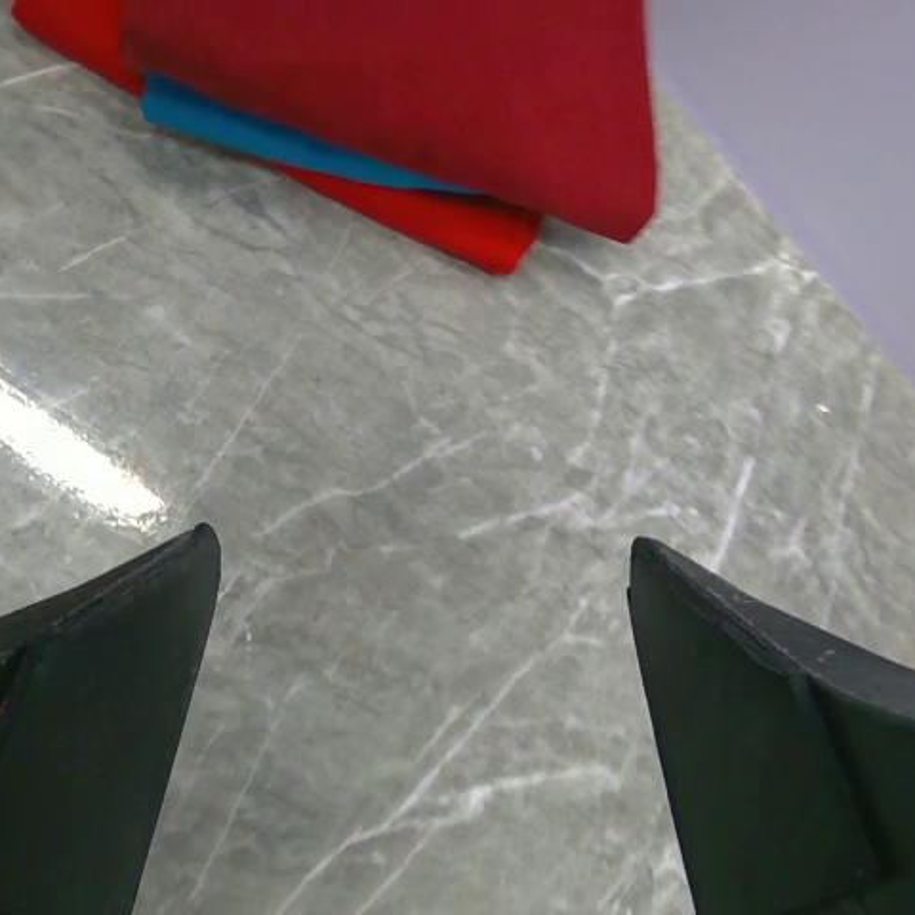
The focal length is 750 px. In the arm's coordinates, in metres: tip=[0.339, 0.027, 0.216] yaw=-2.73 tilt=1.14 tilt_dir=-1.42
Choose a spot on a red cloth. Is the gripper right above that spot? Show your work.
Red cloth: pixel (515, 100)
Where the gripper would land: (207, 577)
Offset right in the picture ≈ 0.100 m
Offset up in the picture ≈ 0.211 m
Picture right, in the arm's axes = (cos(yaw), sin(yaw)) = (cos(-2.73), sin(-2.73)) = (-0.916, -0.400)
Picture up, in the arm's axes = (-sin(yaw), cos(yaw)) = (0.400, -0.916)
Move = offset right · picture right + offset up · picture up = 0.100 · (-0.916, -0.400) + 0.211 · (0.400, -0.916) = (-0.007, -0.233) m
New position = tip + move = (0.339, 0.027) + (-0.007, -0.233) = (0.332, -0.206) m
Length of the move = √((-0.007)² + (-0.233)²) = 0.233 m
Lined up (within 0.02 m)? 0.233 ≥ 0.02, so no
